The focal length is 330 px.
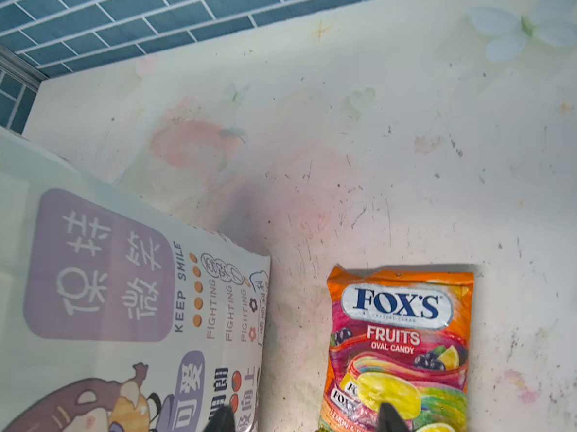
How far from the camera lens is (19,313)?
0.468ft

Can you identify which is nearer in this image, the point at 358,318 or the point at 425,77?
the point at 358,318

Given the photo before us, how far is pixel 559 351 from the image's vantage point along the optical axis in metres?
0.262

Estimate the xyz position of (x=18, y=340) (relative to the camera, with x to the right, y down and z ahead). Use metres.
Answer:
(-0.113, 0.050, 0.140)

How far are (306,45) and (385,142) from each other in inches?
7.85

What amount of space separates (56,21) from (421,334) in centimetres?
77.7

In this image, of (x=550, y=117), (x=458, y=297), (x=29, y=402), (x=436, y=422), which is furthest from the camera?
(x=550, y=117)

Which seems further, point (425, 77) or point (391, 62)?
point (391, 62)

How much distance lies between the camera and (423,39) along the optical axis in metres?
0.414

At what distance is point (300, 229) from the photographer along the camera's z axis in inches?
15.48

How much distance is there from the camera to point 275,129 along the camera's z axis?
1.503 ft

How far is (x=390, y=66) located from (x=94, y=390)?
428 mm

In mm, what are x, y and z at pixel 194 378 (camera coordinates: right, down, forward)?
(-64, 107, 226)

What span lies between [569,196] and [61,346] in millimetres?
400

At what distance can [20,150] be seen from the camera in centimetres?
16.7

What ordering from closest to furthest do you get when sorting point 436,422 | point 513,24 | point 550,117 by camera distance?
point 436,422, point 550,117, point 513,24

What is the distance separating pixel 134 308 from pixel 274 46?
1.431 ft

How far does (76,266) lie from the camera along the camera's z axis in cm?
17.0

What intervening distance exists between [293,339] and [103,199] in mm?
235

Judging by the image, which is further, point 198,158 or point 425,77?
point 198,158

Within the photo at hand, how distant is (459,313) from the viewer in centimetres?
27.8

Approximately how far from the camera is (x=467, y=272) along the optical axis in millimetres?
308

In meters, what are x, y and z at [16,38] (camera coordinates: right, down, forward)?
(-0.540, -0.330, 0.695)
